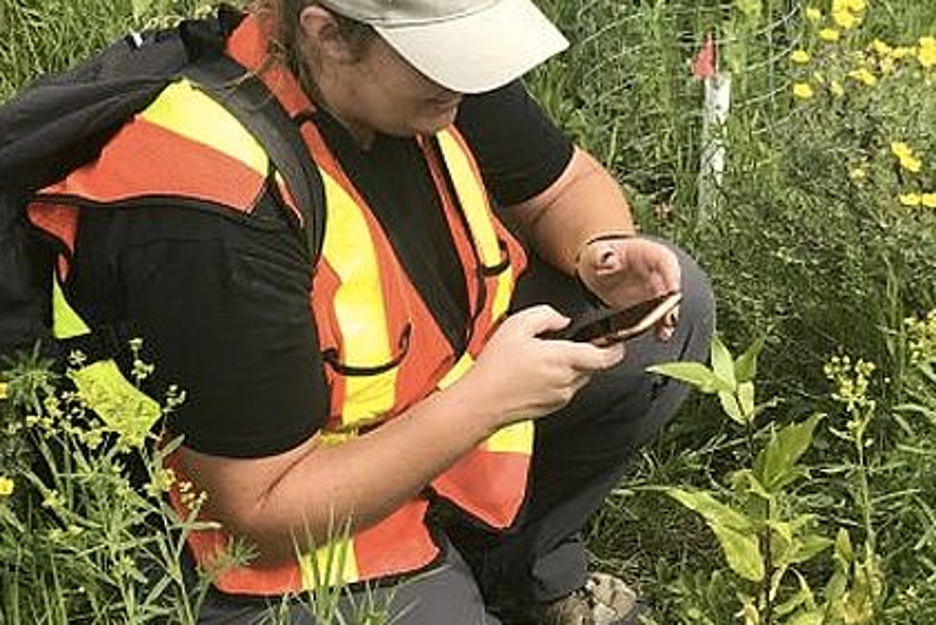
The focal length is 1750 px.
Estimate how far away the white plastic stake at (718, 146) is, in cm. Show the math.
Edges: (718, 70), (710, 216)
Actual size: about 29.3 cm
Size in pixels = sqrt((718 - 710)^2 + (216 - 70)^2) = 146 px
Depth = focal length * actual size / size in pixels = 1750 * 29.3 / 146 = 351.2 cm
